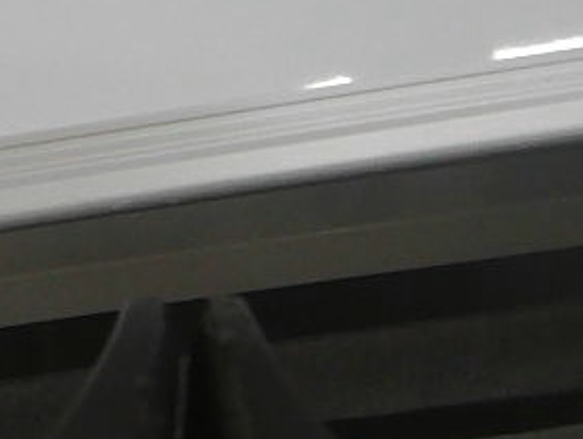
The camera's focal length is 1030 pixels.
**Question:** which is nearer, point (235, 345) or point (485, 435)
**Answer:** point (235, 345)

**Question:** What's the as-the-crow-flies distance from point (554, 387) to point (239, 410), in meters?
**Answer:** 0.283

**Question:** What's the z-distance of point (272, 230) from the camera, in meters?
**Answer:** 0.245

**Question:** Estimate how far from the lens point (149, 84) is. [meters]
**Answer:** 0.225

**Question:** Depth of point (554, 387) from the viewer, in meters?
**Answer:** 0.357

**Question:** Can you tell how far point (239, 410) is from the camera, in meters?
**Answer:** 0.090

